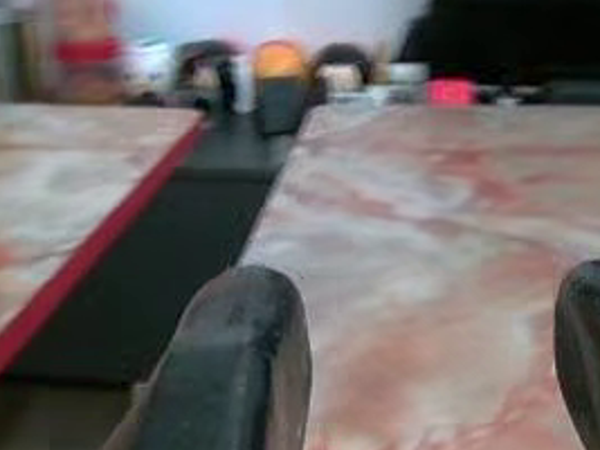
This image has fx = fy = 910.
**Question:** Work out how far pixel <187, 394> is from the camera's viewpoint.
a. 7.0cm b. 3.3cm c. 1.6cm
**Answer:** a

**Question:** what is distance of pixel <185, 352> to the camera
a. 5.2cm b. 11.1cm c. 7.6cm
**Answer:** c

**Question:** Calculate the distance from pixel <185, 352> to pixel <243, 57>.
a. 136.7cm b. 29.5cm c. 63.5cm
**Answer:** a

